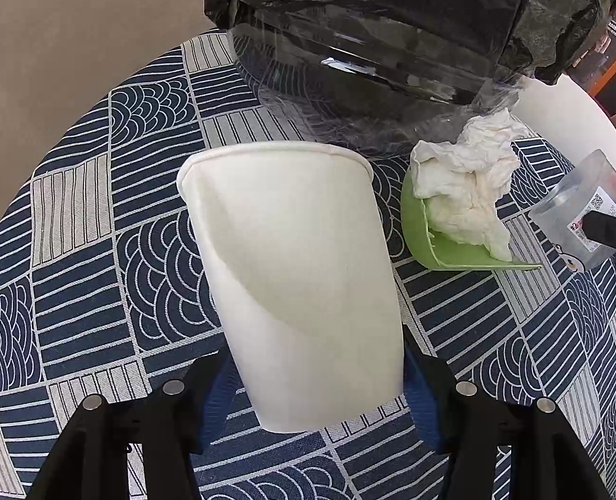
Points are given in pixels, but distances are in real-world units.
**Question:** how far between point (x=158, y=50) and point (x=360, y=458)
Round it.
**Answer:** 59 cm

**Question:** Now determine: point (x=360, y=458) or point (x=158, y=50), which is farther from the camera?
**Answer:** point (x=158, y=50)

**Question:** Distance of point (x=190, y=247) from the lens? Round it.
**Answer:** 15 cm

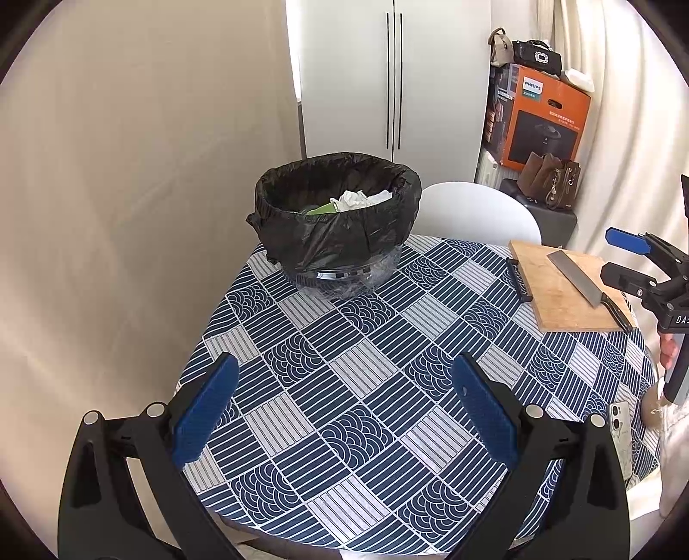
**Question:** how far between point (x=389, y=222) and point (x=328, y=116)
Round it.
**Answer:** 120 cm

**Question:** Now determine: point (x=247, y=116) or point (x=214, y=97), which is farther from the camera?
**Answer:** point (x=247, y=116)

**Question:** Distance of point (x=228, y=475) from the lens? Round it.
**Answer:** 25 cm

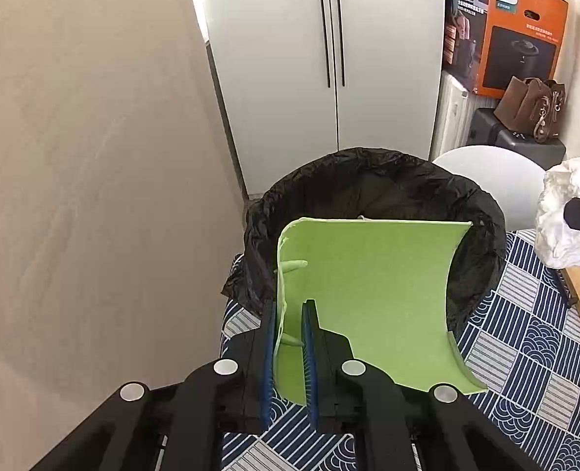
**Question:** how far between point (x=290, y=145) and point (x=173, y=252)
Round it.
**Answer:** 91 cm

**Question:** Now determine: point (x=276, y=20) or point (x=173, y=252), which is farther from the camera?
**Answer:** point (x=276, y=20)

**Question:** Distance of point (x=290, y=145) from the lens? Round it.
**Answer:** 141 cm

